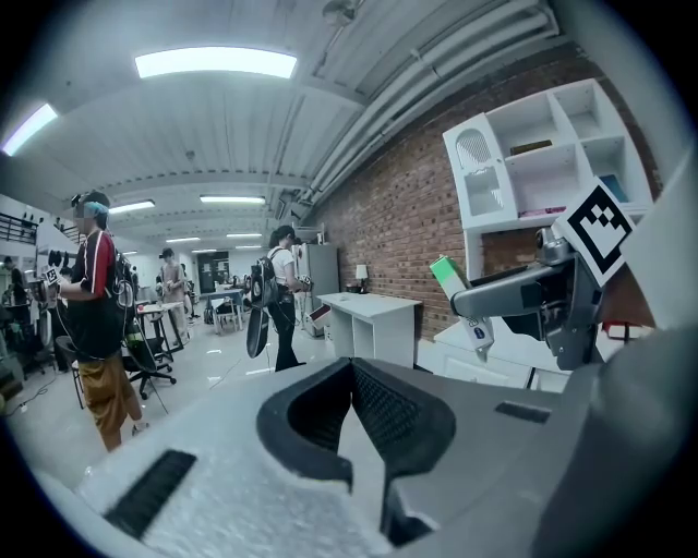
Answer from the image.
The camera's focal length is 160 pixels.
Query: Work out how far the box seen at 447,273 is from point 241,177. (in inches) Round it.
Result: 136
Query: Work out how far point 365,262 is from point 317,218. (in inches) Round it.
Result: 82
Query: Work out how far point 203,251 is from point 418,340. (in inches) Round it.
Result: 223
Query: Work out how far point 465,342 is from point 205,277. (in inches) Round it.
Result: 226
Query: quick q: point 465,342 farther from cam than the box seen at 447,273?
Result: Yes
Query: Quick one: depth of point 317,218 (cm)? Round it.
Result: 362
